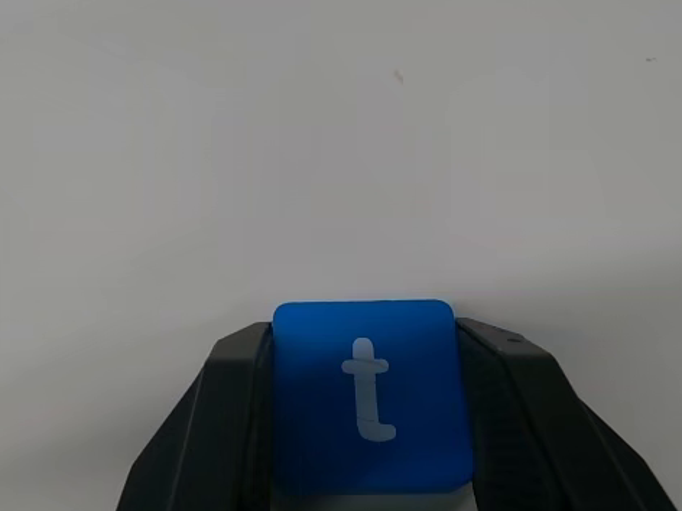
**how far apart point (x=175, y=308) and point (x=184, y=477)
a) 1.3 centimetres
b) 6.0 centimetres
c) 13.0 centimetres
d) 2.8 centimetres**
b

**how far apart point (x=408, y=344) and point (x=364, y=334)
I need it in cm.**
0.7 centimetres

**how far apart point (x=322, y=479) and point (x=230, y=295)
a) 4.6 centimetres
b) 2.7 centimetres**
a

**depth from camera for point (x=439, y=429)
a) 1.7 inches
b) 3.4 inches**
b

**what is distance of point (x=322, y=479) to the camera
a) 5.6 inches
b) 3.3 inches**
b

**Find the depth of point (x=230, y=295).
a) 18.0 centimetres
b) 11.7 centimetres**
b

